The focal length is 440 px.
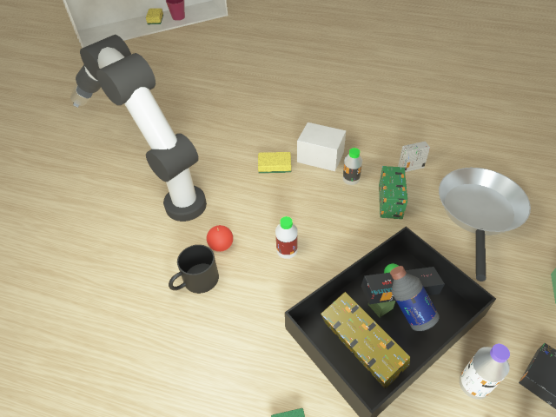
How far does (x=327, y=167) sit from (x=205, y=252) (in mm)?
473

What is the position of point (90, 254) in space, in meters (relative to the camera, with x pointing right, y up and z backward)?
(-0.481, -0.118, -1.140)

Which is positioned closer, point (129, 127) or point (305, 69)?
point (129, 127)

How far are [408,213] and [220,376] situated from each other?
25.73 inches

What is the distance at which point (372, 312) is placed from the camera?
39.22 inches

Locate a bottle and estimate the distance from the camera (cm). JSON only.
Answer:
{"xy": [287, 238], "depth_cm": 104.8}

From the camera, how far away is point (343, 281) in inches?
40.03

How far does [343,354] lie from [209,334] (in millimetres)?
299

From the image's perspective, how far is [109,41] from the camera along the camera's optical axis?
1.120 meters

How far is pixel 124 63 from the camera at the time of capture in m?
0.982

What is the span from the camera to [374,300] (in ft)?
3.098

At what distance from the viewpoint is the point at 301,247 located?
3.711 ft

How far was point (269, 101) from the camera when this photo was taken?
1.571 meters

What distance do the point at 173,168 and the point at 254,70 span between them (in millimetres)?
802

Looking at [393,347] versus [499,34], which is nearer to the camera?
[393,347]

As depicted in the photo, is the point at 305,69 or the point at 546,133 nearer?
the point at 546,133

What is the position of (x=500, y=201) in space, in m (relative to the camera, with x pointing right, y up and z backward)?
(0.630, 0.018, -1.207)

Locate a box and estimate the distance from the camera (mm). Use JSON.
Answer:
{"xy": [393, 192], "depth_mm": 1145}

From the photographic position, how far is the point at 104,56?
1.067 meters
